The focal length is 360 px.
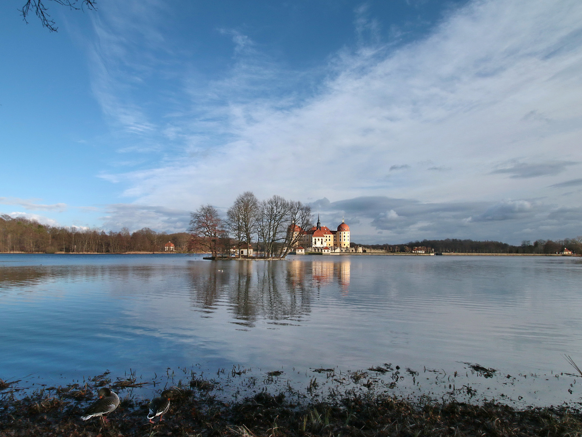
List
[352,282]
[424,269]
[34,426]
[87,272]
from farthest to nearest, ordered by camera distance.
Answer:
[424,269], [87,272], [352,282], [34,426]

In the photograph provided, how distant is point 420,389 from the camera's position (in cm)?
643

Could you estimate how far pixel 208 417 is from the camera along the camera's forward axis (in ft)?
15.8

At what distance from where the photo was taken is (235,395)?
578 centimetres

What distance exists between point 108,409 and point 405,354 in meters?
6.51

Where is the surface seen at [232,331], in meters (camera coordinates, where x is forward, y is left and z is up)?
(10.67, 1.78, -3.37)

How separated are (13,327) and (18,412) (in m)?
7.34

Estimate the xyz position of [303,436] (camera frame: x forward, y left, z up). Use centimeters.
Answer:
(434, -14, -261)

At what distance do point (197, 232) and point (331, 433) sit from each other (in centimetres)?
5733

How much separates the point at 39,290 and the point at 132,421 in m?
19.0

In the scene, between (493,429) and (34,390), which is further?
(34,390)

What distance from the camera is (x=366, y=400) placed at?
5617 mm

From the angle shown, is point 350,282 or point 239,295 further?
point 350,282

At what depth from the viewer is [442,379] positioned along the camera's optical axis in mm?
6979

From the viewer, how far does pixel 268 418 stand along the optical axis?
4.87 metres

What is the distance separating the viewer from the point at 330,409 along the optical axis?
515 cm

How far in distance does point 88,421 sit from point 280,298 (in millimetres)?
13358

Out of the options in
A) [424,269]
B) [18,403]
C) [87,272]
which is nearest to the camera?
[18,403]

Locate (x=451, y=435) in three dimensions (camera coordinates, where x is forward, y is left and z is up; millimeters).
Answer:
(4536, -1909, -2623)

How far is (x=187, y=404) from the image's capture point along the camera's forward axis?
5.23 meters

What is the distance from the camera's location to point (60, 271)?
33.4 metres

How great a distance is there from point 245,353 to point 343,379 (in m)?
2.61

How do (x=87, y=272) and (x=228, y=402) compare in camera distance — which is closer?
(x=228, y=402)
